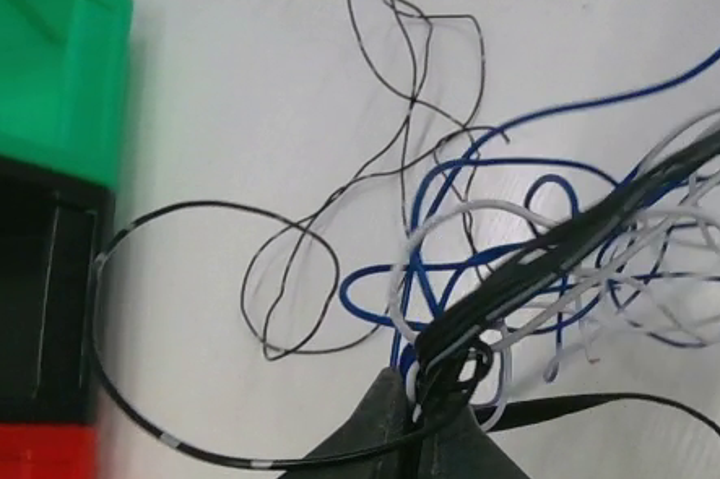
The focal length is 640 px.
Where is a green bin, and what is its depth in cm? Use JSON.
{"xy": [25, 31], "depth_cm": 35.9}
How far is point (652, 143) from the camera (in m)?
0.34
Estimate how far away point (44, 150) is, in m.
0.30
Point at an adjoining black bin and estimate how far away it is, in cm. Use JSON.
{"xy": [13, 229], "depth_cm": 33.4}
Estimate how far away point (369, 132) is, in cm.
35.4
